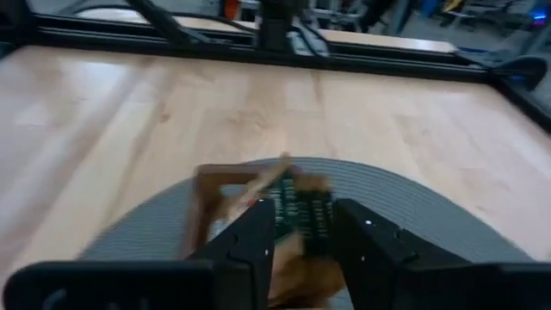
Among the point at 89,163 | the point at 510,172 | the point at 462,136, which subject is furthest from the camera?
the point at 462,136

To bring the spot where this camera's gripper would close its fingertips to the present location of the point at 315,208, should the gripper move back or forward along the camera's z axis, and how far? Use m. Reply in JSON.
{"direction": "forward", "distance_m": 0.027}

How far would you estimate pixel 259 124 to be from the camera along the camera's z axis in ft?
1.036

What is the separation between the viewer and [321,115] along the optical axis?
33.9cm

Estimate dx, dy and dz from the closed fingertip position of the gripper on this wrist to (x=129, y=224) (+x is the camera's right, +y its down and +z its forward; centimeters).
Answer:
(-11.8, 3.1, 9.7)

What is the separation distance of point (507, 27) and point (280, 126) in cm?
387.9

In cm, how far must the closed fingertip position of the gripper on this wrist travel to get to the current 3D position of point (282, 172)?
4.8

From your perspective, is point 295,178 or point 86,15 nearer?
point 295,178

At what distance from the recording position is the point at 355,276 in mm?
84

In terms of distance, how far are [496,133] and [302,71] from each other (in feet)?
0.866

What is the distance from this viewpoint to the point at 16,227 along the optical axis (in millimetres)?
200

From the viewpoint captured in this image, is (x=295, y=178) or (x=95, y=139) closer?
(x=295, y=178)

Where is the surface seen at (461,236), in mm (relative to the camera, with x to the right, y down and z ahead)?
(150, 64, 225)

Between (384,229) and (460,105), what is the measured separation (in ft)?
1.310

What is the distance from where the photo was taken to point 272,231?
0.290 ft

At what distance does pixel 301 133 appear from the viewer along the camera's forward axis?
310 mm

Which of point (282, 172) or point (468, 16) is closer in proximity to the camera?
point (282, 172)

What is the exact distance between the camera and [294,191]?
144 millimetres

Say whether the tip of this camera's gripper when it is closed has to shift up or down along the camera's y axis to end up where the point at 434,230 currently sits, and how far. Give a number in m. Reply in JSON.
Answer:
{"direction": "down", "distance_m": 0.041}

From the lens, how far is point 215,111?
0.326m

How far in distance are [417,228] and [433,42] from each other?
0.460 meters

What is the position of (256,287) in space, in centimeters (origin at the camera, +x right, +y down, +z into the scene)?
(-0.5, 3.0, 6.6)

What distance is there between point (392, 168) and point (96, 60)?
0.401 metres

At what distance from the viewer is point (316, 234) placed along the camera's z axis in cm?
12.6

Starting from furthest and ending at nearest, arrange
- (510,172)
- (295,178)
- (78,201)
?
(510,172) → (78,201) → (295,178)

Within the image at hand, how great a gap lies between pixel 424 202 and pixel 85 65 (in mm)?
435

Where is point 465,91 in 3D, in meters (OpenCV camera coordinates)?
(0.287, -0.099, 0.424)
